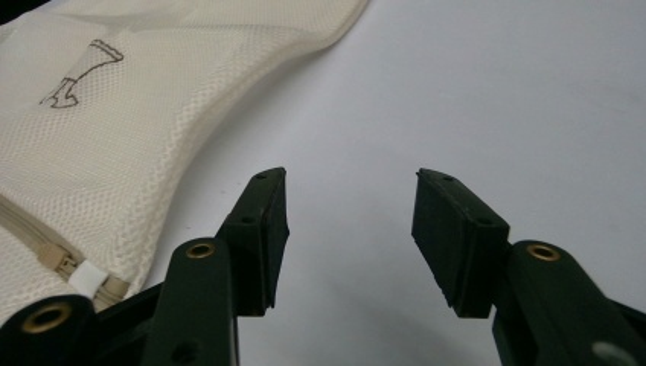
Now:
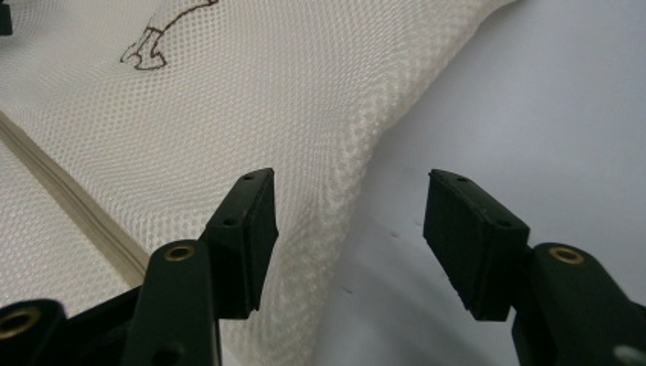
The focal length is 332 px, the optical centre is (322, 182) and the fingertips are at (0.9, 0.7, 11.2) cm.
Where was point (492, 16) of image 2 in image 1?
[305, 59]
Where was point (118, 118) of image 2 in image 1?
[32, 141]
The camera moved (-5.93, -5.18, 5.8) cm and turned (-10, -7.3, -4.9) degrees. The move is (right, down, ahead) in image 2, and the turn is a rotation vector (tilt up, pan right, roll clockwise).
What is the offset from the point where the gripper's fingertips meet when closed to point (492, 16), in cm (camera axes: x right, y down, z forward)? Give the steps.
Same point in image 1: (305, 59)
Lens distortion: small
Corrected for the turn = (305, 59) rotated by (10, 7.3, 4.9) degrees = (362, -12)
Shift in x = 362 − 492 = -130 px
Pixels from centre = 362 − 322 = 40 px
Depth = (focal length × move right − pixels from centre × move ahead) / shift = (332 × (-5.93) − 40 × 5.8) / (-130) = (-1968.76 − 232) / (-130) = -2200.76 / (-130) = 16.9 cm
Right of the camera ≈ 8.8 cm
Down from the camera ≈ -8.6 cm
From the fingertips = (right, down, depth) − fingertips = (8.8, -8.6, 16.9) − (0.9, 0.7, 11.2) = (7.9, -9.3, 5.7) cm
Between the fingers? no
